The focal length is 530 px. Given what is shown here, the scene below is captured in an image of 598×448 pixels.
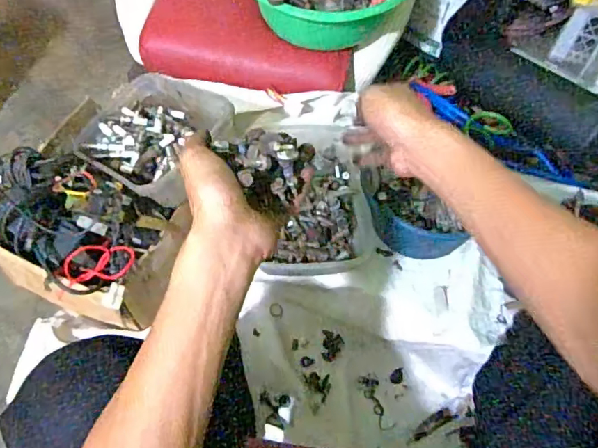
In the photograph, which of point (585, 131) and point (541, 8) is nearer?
point (585, 131)

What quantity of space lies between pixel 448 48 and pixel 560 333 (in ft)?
2.777

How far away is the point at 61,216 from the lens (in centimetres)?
64.5

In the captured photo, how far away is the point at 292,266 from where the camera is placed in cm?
72.6

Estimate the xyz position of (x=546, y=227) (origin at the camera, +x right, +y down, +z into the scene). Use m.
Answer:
(0.152, 0.002, 0.331)

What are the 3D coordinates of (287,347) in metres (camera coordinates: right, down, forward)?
(-0.019, 0.189, 0.809)

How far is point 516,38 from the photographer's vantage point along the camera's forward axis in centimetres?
117.7

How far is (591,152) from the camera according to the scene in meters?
0.817

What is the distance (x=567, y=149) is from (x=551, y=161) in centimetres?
2.9

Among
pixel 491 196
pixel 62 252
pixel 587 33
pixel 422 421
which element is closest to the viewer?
pixel 491 196

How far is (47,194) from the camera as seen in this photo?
0.645 m

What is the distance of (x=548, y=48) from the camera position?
1.159 metres

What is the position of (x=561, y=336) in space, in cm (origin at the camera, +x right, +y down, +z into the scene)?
(15.6, 6.7, 32.0)

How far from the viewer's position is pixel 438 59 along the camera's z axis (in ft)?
3.500

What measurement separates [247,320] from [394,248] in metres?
0.254

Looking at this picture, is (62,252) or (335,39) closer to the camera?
(62,252)

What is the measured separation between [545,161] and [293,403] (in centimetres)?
54.4

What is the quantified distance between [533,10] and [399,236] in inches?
27.31

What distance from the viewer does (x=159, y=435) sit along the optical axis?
1.008ft

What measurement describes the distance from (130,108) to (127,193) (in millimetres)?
201

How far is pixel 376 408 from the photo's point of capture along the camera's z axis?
2.585 ft

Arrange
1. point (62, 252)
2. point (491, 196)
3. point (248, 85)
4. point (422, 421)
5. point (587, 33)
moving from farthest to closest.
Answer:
1. point (587, 33)
2. point (248, 85)
3. point (422, 421)
4. point (62, 252)
5. point (491, 196)

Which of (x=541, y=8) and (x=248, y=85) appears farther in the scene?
(x=541, y=8)
